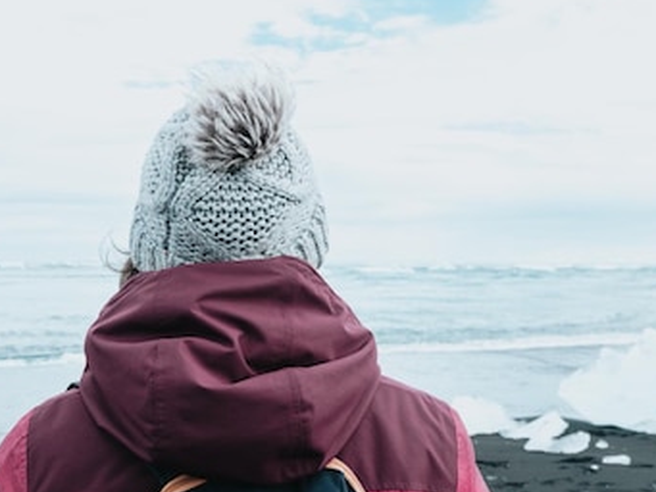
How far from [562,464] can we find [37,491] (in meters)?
6.13

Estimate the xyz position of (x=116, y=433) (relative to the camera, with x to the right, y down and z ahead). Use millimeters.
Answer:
(-309, 274, 1232)

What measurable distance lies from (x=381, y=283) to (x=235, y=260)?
1285 inches

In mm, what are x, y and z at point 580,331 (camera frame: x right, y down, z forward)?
(5167, 1781, 18441)

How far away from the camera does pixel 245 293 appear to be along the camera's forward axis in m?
1.25

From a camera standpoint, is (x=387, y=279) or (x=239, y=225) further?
(x=387, y=279)

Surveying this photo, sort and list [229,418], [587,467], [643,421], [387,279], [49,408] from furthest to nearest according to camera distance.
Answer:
[387,279], [643,421], [587,467], [49,408], [229,418]

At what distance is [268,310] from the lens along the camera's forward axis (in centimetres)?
126

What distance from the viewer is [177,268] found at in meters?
1.29

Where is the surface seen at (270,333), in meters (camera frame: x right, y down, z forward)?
(-0.08, 0.13, 1.24)

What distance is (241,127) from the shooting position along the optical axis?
1.32 meters

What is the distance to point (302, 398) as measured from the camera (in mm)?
1186

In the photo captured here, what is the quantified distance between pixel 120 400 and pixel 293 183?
45 cm

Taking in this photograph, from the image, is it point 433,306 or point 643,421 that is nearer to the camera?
point 643,421

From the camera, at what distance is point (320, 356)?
1281 mm

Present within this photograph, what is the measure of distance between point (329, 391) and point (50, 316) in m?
18.3

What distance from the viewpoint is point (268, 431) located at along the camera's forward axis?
1164 mm

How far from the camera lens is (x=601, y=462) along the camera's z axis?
6878 millimetres

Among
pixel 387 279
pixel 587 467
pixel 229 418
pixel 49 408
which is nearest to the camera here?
pixel 229 418

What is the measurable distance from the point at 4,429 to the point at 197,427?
25.1 feet

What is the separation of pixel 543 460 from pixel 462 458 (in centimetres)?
582

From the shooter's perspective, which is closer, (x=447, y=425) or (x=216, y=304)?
(x=216, y=304)

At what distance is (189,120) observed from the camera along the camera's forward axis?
136 cm
